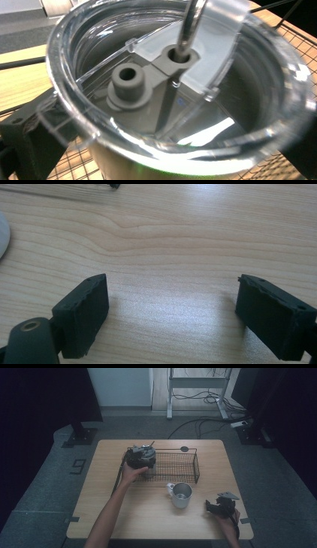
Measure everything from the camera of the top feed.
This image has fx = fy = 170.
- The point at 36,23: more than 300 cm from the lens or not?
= no
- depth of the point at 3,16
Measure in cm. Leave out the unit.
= 131.0
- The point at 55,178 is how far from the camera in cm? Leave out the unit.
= 17.5
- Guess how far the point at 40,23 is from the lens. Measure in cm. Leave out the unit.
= 136.8
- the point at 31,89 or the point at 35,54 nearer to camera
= point at 31,89
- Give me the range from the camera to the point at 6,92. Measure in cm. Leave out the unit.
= 23.2
